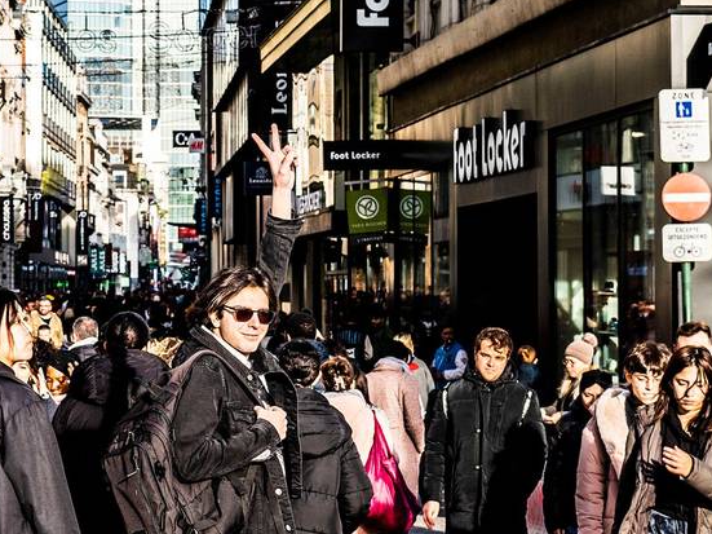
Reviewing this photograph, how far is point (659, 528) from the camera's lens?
9451 millimetres

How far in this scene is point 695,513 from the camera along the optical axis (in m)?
9.36

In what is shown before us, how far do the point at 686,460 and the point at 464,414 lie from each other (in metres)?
2.77

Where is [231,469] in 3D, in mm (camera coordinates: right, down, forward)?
(-394, 644, 6847)

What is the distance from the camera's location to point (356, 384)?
13781 mm

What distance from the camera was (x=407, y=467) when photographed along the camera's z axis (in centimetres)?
1392

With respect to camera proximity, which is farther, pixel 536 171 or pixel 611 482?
pixel 536 171

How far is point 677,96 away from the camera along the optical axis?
1800cm

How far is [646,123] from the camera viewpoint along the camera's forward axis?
22914mm

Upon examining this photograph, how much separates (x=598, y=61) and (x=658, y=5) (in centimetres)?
236

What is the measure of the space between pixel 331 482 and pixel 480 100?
22574mm

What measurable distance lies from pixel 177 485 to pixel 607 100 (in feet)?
57.8

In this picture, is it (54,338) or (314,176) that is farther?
(314,176)

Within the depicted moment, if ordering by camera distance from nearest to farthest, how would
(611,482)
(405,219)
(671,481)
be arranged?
(671,481) < (611,482) < (405,219)

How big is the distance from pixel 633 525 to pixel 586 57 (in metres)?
15.6

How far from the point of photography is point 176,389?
693 cm

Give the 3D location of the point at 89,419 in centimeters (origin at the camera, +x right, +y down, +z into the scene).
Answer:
(-117, 67, 944)

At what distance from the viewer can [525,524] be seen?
1172 centimetres

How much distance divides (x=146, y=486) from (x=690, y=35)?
15.5 metres

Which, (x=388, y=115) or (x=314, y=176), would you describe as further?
(x=314, y=176)

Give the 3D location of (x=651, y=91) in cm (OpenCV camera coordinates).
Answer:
(301, -179, 2219)

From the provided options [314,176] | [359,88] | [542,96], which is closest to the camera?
[542,96]

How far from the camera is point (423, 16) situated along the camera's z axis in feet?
116
